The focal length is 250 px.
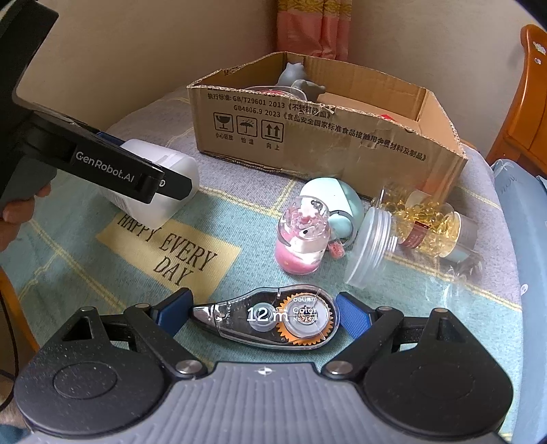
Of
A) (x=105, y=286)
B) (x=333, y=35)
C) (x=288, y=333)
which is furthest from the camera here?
(x=333, y=35)

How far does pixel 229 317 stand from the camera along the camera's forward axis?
0.126m

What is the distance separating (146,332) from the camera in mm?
71

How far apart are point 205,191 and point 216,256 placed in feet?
0.232

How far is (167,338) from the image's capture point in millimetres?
70

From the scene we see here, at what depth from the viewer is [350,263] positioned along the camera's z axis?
0.153 metres

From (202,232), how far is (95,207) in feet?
0.392

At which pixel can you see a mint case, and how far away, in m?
(338, 198), 0.189 m

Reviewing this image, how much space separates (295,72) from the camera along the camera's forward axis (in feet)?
0.935

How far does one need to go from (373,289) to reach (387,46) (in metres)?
1.033

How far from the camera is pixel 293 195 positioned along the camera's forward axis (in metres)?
0.222

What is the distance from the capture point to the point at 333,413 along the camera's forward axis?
4.1 centimetres

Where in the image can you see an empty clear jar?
(373, 246)

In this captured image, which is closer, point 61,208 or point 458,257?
point 458,257

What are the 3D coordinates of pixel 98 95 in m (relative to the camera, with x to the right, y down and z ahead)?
(-0.271, -0.227, 0.304)

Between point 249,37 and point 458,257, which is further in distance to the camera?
point 249,37

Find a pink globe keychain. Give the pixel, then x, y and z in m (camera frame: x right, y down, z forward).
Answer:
[303, 236], at (0.022, 0.001, 0.147)

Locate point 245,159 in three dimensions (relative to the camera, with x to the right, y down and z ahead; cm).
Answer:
(-1.9, -7.3, 24.1)

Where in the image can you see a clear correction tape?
[274, 318]

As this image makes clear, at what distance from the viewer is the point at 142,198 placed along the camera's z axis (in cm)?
12.2

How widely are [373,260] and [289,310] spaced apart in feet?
0.176
